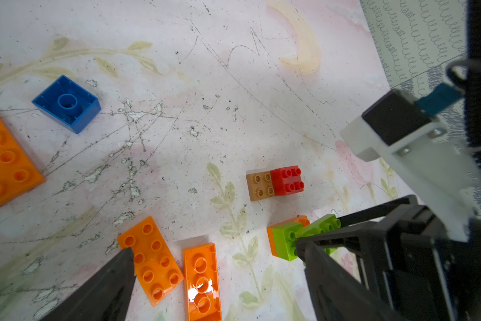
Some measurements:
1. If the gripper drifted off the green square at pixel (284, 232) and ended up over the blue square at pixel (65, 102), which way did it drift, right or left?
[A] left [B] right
A
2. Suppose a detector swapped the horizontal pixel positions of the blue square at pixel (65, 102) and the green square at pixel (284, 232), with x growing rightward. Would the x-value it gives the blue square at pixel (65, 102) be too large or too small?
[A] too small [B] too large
B
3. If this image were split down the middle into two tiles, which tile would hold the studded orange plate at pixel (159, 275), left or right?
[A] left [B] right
A
